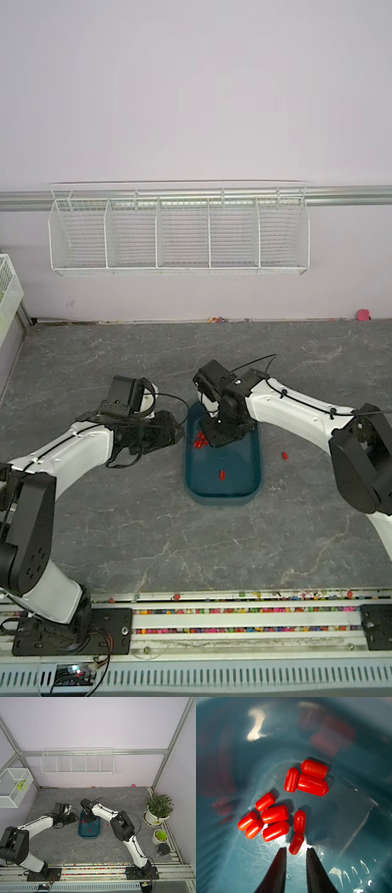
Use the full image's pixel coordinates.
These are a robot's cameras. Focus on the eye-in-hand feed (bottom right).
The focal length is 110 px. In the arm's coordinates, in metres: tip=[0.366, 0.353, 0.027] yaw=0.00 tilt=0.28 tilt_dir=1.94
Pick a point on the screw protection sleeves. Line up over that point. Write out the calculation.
Screw protection sleeves: pixel (275, 815)
Going straight down, the gripper lands at: (295, 853)
Offset right in the image ≈ -0.018 m
Offset up in the image ≈ 0.032 m
Image right, in the arm's axes = (cos(yaw), sin(yaw)) = (cos(0.00), sin(0.00)) = (1.000, 0.000)
Image up, in the arm's axes = (-sin(yaw), cos(yaw)) = (0.000, 1.000)
Move = offset right · image right + offset up · image up = -0.018 · (1.000, 0.000) + 0.032 · (0.000, 1.000) = (-0.018, 0.032) m
Target = tip + move = (0.366, 0.353) + (-0.018, 0.032) = (0.348, 0.385) m
Distance to move = √((-0.018)² + 0.032²) = 0.037 m
Lined up before the move (within 0.02 m)? 0.037 ≥ 0.02, so no
